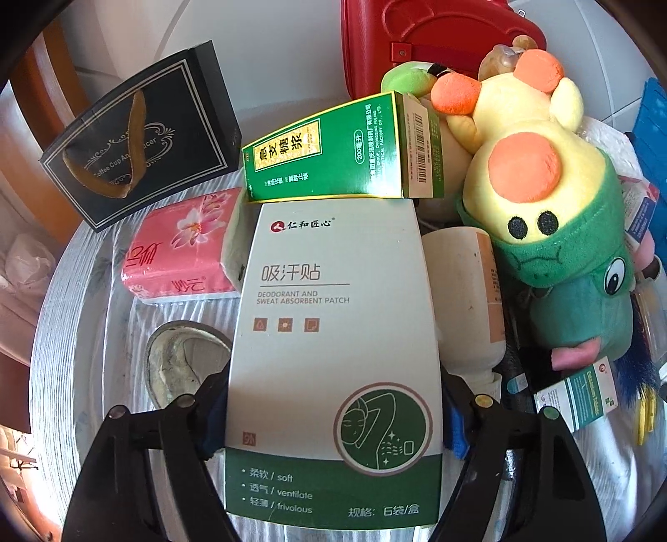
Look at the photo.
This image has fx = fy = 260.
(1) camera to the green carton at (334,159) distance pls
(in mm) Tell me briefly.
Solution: 127 millimeters.
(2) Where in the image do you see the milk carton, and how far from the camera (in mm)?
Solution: I'd need a view that shows the milk carton, and this one doesn't.
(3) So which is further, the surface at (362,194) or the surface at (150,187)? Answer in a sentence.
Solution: My answer is the surface at (150,187).
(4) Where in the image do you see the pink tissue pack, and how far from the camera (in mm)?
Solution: (184,246), 173 millimeters
